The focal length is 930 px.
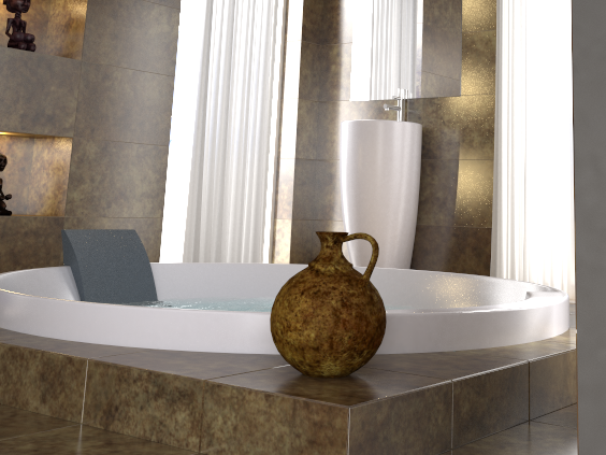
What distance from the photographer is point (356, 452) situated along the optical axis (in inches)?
65.9

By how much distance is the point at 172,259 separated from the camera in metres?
6.09

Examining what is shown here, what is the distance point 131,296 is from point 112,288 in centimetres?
9

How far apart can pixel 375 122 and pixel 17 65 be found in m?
1.86

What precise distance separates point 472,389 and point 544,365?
335mm

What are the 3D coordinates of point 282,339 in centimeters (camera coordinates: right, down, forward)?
(-4, 20, 189)

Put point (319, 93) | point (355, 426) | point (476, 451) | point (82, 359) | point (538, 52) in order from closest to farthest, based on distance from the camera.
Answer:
point (355, 426) < point (476, 451) < point (82, 359) < point (538, 52) < point (319, 93)

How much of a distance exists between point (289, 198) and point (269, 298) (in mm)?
1920

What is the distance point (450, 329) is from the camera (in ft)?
7.51

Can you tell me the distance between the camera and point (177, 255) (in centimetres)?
606

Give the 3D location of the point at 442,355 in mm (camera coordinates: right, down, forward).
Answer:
(317, 281, 2220)

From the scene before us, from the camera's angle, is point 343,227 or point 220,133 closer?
point 220,133

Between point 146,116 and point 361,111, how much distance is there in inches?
55.7

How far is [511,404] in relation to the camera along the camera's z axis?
6.92 feet

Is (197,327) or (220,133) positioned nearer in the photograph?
(197,327)

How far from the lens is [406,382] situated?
1.88 metres

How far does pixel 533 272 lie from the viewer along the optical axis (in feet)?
15.9

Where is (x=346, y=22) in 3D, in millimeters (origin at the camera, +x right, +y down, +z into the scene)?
(259, -1246, 5671)

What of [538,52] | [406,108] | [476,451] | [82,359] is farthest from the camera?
[406,108]

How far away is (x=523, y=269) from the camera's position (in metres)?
4.87

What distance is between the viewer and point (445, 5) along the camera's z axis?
5202 mm

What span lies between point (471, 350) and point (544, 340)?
30cm

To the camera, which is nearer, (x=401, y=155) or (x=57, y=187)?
(x=57, y=187)
